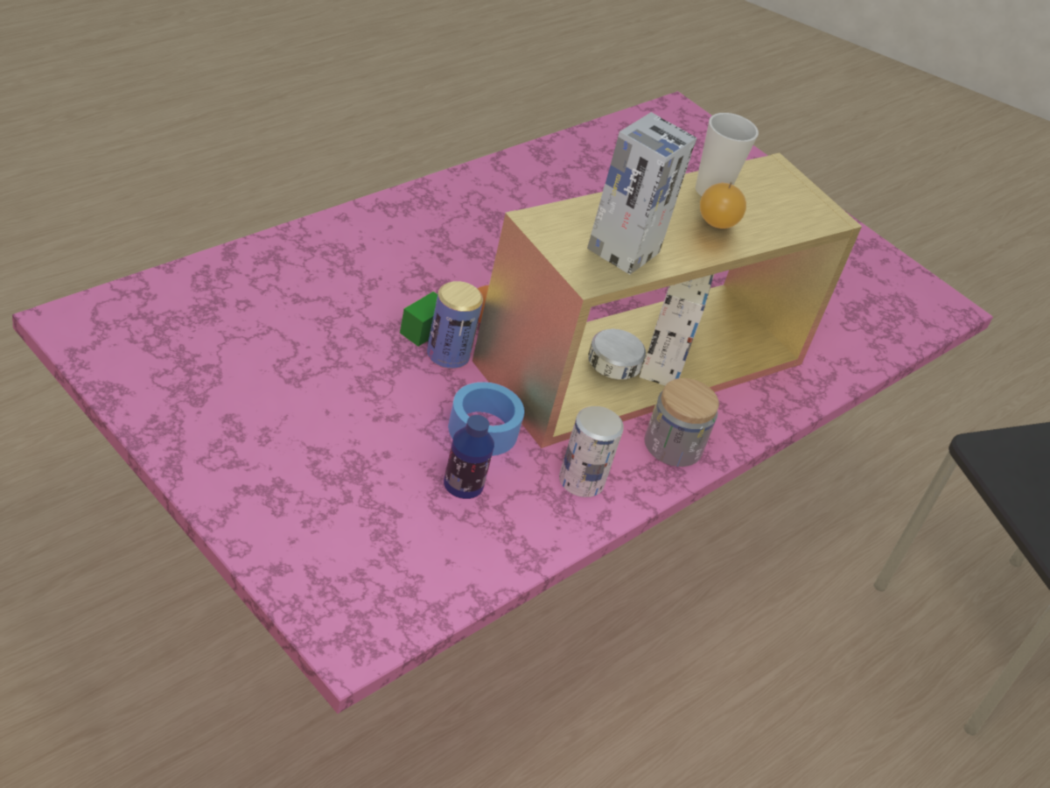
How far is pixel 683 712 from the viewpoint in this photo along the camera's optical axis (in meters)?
2.82

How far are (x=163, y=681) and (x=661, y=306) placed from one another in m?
1.17

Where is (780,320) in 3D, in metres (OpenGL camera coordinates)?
(0.412, 0.119, -2.291)

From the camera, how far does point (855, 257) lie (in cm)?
255.4

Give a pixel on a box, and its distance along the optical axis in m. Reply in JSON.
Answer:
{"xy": [675, 330], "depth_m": 2.099}

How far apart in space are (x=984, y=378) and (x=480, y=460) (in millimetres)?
2312

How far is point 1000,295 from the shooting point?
4.11 metres

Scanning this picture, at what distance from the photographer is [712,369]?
222.2 cm

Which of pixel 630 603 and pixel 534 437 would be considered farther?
pixel 630 603

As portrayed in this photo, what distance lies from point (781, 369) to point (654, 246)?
0.45 metres

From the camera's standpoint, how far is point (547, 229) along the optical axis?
1.96 metres

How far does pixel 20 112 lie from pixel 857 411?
236.0cm

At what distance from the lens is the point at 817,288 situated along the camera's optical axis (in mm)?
2202

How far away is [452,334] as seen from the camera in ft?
6.82

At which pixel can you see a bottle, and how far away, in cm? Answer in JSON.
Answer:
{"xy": [469, 459], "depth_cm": 189.1}

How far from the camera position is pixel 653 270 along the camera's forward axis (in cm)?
193.4

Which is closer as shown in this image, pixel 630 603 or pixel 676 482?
pixel 676 482

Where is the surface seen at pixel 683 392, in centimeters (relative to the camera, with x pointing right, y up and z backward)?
(22.7, 0.2, -203.4)

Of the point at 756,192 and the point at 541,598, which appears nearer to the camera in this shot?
the point at 756,192
